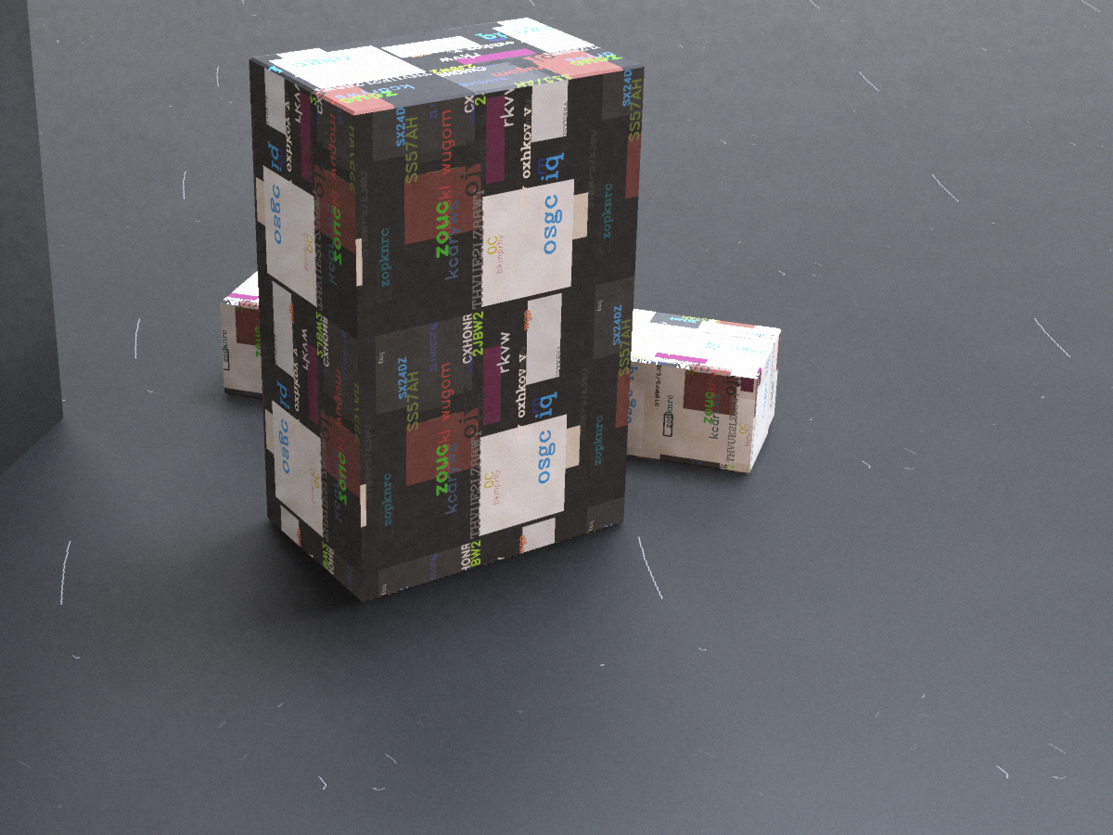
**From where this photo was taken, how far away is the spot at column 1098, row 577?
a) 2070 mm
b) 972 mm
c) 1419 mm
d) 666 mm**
d

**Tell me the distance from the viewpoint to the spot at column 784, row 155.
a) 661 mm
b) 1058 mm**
b

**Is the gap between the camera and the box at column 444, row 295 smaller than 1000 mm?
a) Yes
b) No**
a

